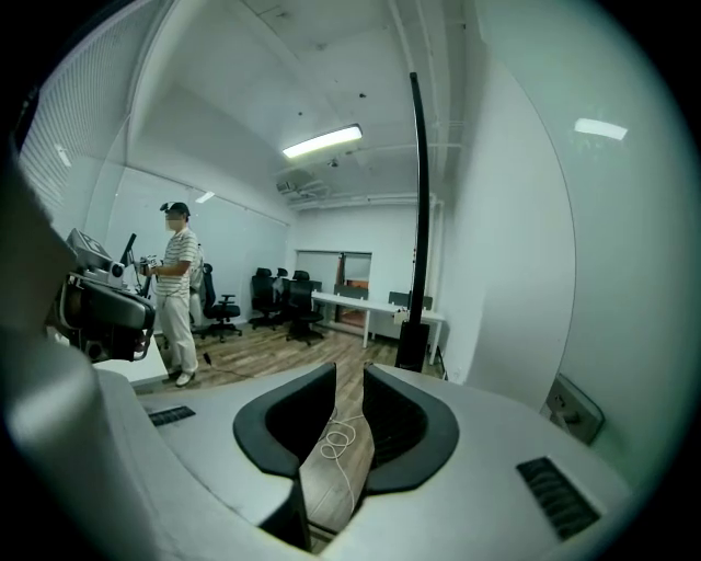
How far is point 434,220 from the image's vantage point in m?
2.674

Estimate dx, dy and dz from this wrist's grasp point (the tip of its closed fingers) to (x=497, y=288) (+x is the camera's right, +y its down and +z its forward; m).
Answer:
(1.052, 0.010, 0.834)

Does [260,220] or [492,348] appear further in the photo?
[260,220]

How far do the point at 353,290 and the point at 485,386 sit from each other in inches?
104.50

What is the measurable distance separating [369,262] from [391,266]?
0.507m

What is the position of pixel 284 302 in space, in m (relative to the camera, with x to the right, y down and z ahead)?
(-1.349, 0.470, 3.184)

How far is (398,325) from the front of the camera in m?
2.956

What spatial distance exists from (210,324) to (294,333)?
147.6cm

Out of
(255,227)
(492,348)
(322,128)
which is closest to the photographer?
(492,348)

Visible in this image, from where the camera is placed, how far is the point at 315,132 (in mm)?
2220

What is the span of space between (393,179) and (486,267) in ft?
9.133

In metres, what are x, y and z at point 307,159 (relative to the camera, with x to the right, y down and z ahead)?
(-0.884, -2.450, 2.852)

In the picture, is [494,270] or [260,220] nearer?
[494,270]

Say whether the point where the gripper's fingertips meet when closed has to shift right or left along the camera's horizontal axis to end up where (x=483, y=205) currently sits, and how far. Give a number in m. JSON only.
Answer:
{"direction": "right", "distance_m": 1.243}

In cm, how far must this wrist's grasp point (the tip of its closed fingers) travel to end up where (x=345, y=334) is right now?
328.6

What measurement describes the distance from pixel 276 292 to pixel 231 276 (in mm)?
960

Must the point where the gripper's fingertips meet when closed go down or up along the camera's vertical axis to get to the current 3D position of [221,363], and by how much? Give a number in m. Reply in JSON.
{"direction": "down", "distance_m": 0.924}

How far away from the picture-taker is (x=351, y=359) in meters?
2.198

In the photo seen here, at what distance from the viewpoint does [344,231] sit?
3.502 metres

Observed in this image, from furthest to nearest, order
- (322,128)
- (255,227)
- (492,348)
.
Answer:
(255,227) > (322,128) > (492,348)

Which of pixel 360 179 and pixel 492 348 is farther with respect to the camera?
pixel 360 179

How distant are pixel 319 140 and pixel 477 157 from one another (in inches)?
71.55

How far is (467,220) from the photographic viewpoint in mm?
1724

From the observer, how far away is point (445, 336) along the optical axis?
7.379 ft

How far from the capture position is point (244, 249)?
2.832 meters

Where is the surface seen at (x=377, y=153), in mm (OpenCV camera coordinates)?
(476, -2258, 2510)

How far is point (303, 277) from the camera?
2.981 meters
